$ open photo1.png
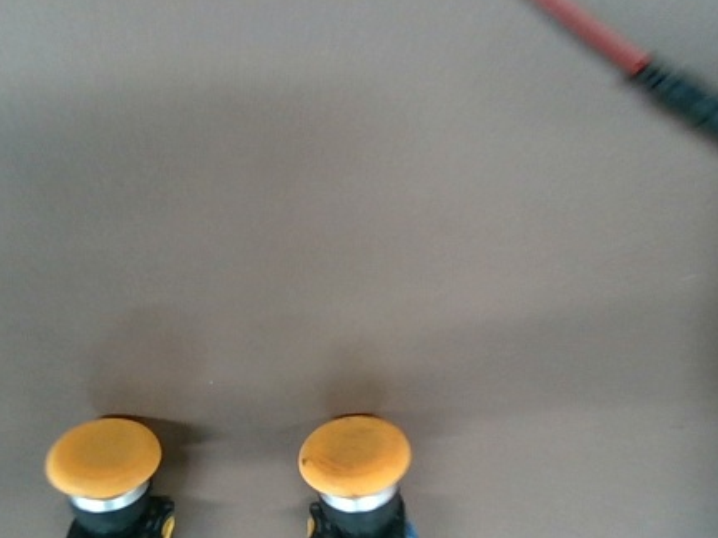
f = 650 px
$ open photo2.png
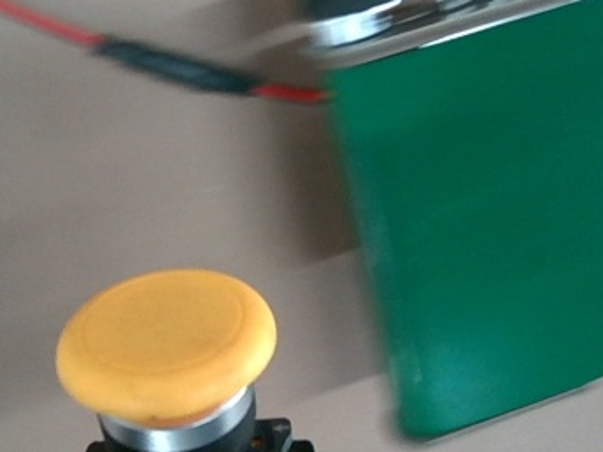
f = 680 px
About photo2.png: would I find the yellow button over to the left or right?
left
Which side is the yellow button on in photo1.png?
left
